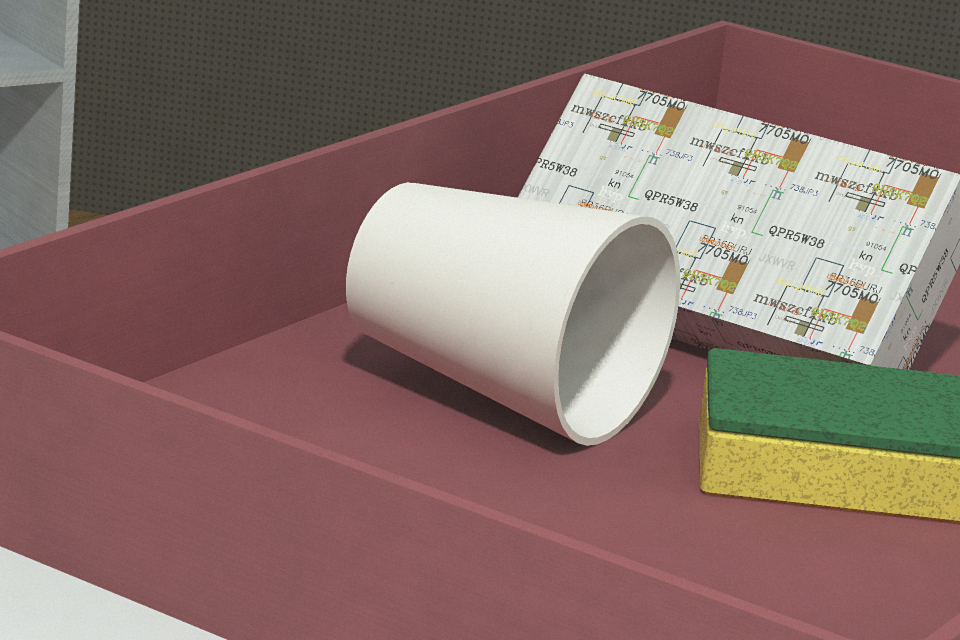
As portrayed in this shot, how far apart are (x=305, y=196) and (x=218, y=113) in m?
2.99

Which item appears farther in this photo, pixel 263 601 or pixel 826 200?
pixel 826 200

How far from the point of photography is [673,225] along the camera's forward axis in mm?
1237

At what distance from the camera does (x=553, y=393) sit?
1098mm

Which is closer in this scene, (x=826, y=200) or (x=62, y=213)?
(x=826, y=200)

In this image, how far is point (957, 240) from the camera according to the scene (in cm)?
121.6

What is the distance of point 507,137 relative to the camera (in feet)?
4.38

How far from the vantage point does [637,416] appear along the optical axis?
1170 mm

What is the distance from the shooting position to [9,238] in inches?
99.99

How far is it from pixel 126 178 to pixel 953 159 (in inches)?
114.06

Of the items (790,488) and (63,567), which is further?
(790,488)

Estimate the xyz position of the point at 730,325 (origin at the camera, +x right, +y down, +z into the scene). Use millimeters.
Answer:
(103, 2, 1209)

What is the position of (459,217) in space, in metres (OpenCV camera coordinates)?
(-0.008, -0.040, 1.135)

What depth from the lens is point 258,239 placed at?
1.19m

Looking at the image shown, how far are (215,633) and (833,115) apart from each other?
0.60 meters

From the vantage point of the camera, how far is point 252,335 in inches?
47.55

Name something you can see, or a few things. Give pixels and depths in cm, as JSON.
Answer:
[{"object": "box", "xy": [765, 223], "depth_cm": 122.2}]

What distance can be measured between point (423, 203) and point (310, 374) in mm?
87
